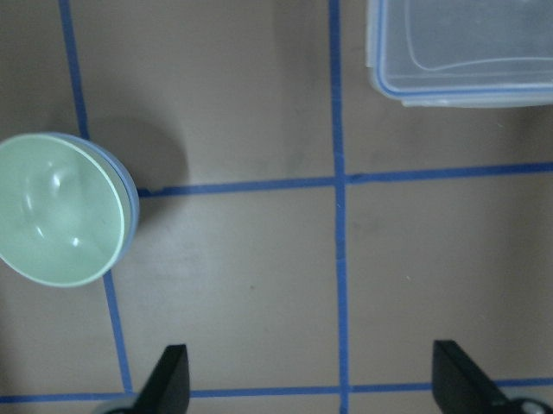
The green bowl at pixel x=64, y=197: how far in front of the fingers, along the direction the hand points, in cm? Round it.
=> 24cm forward.
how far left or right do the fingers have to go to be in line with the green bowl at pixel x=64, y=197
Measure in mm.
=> About 225mm to the left.
